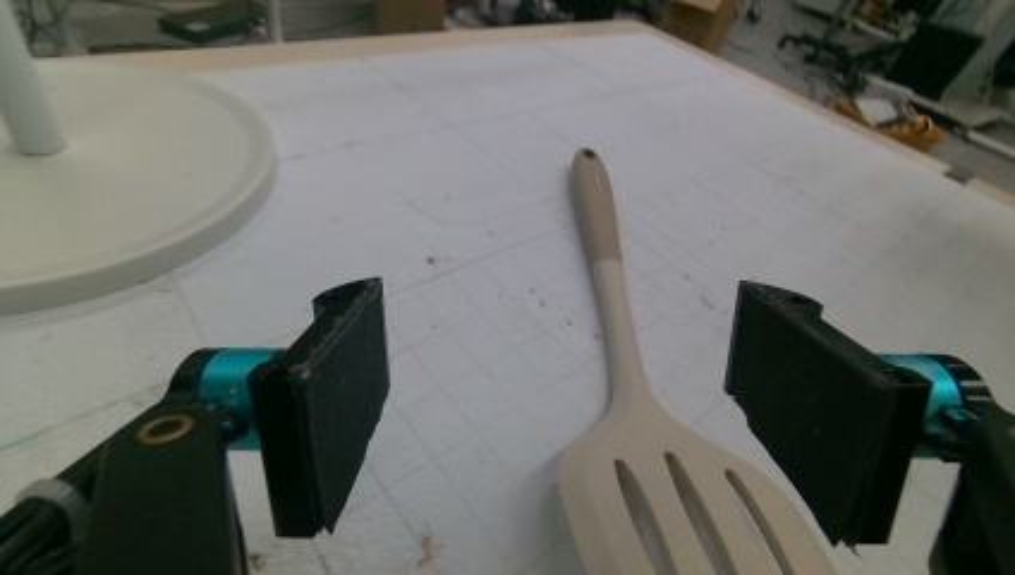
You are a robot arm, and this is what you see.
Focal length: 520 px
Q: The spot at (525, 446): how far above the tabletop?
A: roughly 0 mm
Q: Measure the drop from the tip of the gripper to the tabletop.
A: roughly 94 mm
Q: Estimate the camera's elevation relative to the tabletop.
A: roughly 173 mm
